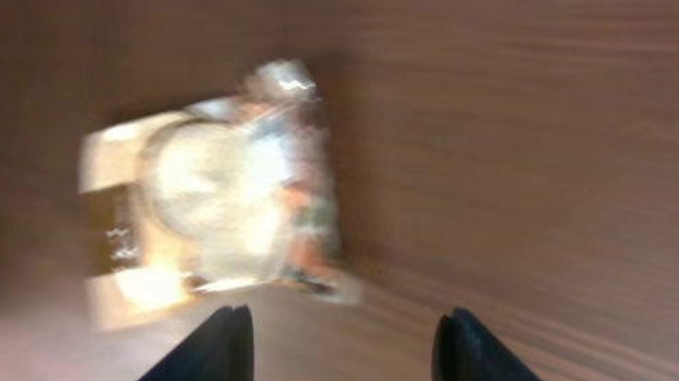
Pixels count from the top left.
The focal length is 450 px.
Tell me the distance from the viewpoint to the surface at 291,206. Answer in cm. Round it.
Around 28 centimeters.
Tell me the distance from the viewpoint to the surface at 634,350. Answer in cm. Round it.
Around 22 centimeters.
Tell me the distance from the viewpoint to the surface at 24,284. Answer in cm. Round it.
Around 46 centimeters.
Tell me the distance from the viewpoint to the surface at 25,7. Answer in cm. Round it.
Around 43 centimeters.
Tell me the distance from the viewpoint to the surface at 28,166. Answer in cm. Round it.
Around 45 centimeters.
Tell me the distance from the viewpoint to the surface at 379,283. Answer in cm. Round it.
Around 28 centimeters.
